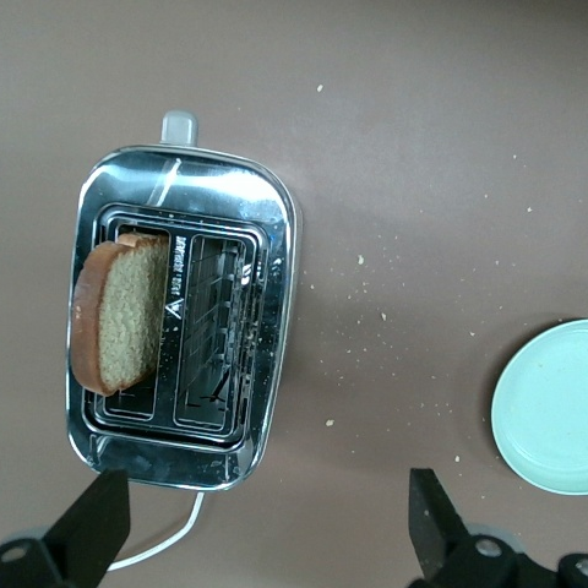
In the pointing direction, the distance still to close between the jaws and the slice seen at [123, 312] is 15 cm.
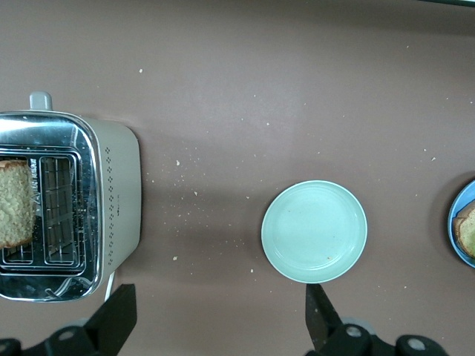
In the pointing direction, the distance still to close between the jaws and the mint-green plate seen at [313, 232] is 38 cm.
